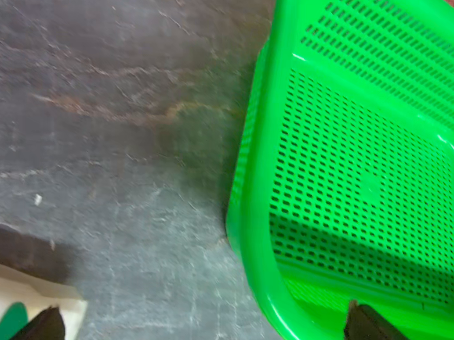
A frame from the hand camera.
what sideways move puts the gripper in line with the green basket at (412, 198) (millimeters)? No need to be exact. Return JSON. Count right as positive.
Answer:
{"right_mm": 229}
